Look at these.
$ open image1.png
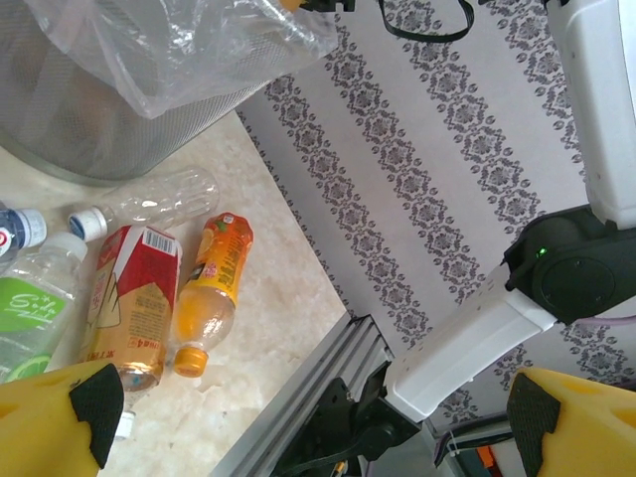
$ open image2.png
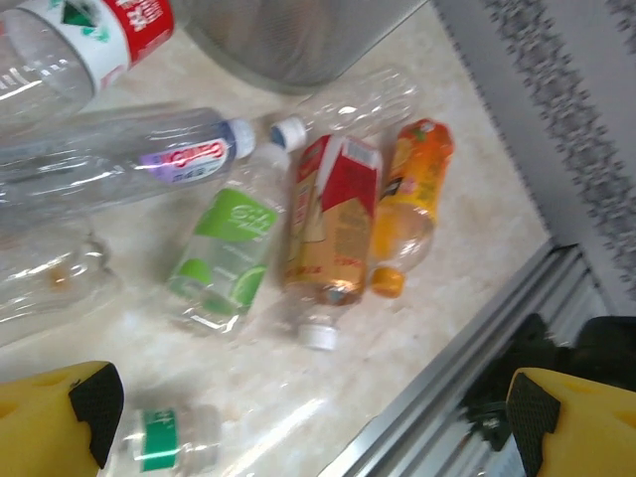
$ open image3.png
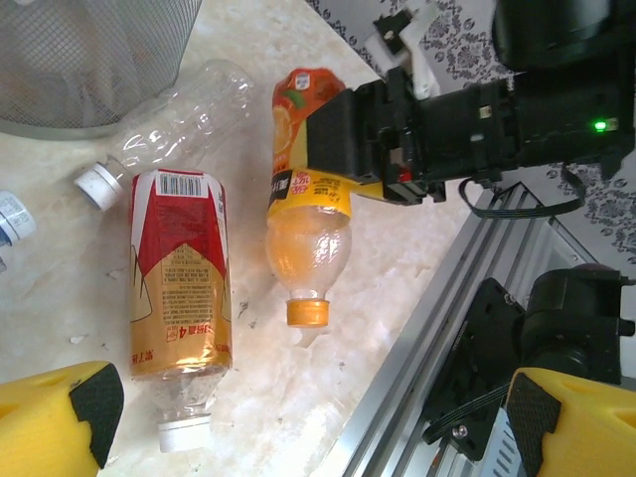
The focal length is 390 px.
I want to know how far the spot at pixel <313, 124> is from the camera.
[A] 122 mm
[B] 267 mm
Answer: [B]
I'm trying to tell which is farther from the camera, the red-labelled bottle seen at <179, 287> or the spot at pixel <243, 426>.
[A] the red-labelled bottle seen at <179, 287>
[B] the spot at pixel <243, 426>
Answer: [B]
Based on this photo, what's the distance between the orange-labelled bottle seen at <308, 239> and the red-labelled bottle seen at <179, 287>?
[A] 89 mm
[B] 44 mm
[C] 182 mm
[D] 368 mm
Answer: [A]
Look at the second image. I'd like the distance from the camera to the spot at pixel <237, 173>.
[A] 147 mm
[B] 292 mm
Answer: [B]
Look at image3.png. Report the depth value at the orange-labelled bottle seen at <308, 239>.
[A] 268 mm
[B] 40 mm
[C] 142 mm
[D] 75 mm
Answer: [A]
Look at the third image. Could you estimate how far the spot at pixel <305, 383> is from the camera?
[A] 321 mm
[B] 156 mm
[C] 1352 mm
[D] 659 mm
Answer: [A]
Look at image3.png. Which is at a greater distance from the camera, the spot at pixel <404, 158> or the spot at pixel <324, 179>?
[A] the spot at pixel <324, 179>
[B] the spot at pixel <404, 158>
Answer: [A]
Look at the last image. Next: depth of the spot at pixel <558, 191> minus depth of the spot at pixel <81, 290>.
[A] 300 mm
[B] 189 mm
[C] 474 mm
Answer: [A]
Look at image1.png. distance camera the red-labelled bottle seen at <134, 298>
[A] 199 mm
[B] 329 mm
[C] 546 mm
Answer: [B]
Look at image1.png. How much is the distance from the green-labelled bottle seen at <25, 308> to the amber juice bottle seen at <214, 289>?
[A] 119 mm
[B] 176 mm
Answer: [B]
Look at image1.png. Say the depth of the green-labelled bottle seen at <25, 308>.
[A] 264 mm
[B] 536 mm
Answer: [A]
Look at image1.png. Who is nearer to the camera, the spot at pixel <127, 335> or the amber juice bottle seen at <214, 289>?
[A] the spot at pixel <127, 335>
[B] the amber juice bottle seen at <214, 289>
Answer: [A]
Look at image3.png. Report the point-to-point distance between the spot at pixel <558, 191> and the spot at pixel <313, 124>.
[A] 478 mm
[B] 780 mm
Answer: [A]
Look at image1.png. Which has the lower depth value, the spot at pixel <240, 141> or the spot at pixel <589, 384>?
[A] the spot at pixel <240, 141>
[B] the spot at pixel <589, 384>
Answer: [B]
